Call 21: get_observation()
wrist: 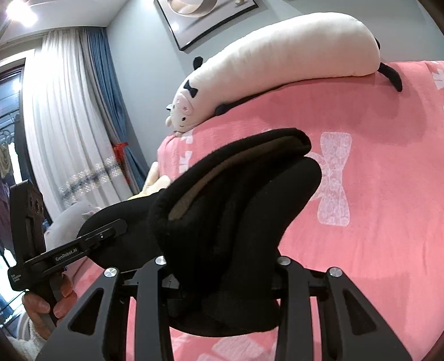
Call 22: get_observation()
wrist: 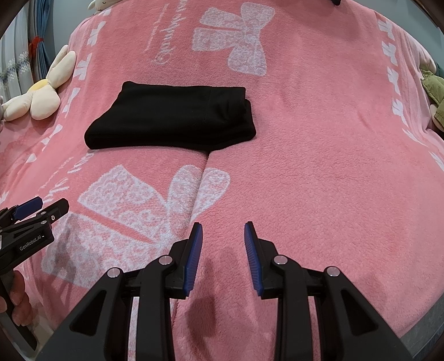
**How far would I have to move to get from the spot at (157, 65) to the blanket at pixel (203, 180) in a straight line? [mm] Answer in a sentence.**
My estimate is 376 millimetres.

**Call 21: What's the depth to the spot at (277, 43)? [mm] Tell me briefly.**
Estimated at 398 millimetres.

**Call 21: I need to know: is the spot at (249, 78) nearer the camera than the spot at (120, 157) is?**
yes

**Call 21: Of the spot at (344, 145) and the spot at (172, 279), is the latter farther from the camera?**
no

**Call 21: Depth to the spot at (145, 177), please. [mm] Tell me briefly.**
Approximately 1152 millimetres.

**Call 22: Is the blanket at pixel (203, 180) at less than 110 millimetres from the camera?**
no

